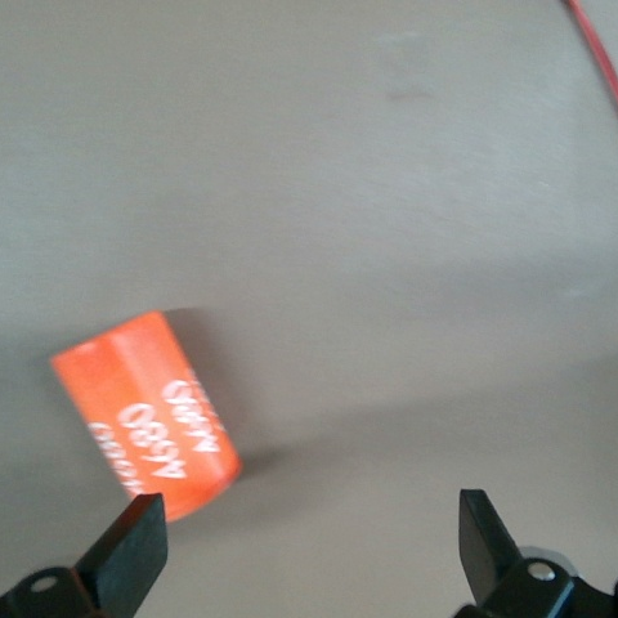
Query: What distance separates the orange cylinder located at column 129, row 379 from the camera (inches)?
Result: 7.8 in
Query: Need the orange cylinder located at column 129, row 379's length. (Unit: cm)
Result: 8.2 cm
